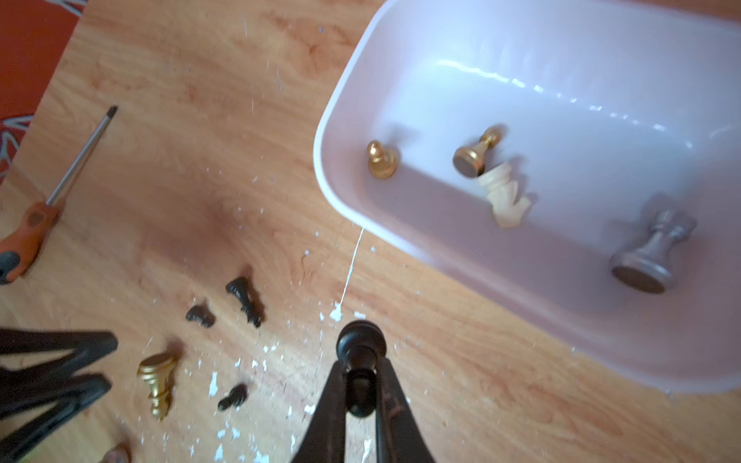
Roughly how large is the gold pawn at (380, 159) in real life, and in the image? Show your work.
Physical size ~ 2.6 cm
Edge pixels: (374, 177), (386, 146)
Size in pixels = sqrt((386 - 374)**2 + (177 - 146)**2) = 33 px
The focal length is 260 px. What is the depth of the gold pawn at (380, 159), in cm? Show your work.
Depth = focal length * physical size / size in pixels = 260 * 2.6 / 33 = 20.5 cm
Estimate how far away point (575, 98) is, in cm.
19.2
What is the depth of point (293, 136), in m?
0.265
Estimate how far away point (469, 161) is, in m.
0.189
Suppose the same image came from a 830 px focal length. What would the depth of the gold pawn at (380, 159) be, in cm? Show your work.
Depth = focal length * physical size / size in pixels = 830 * 2.6 / 33 = 65.4 cm
